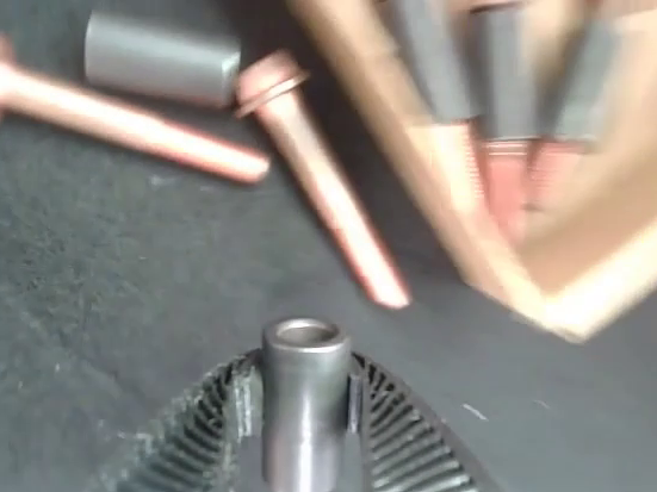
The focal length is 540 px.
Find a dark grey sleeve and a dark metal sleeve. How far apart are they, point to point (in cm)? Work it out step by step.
Dark grey sleeve: pixel (575, 118), depth ≈ 13.7 cm
Dark metal sleeve: pixel (132, 54), depth ≈ 12.2 cm
Difference in the image plane ≈ 10.7 cm
Depth difference = 13.7 - 12.2 = 1.5 cm
Distance = sqrt(difference in the image plane^2 + depth difference^2) = sqrt(10.7^2 + 1.5^2) = 10.8 cm
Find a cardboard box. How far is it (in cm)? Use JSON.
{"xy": [620, 232], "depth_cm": 14.1}
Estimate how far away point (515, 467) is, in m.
0.19
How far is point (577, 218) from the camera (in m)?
0.15
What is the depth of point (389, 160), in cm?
15.1
